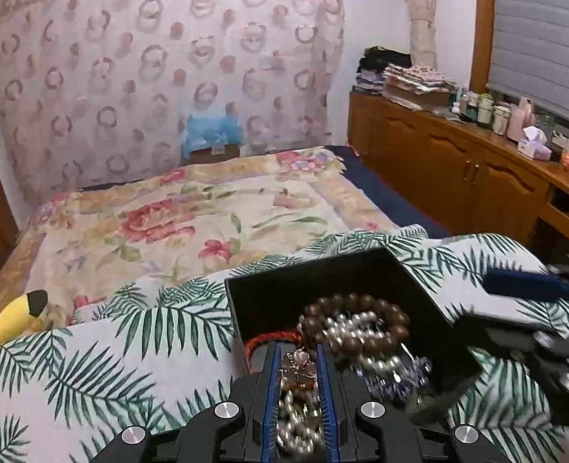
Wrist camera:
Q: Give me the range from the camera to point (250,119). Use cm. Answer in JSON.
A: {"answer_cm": 192.1}
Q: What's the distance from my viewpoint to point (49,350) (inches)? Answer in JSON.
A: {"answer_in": 8.1}
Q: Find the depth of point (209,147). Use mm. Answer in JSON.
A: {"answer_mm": 1779}
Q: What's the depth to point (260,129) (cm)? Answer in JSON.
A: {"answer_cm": 197.0}
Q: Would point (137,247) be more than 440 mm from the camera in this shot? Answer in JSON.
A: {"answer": true}
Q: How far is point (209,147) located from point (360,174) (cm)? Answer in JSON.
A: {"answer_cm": 97.5}
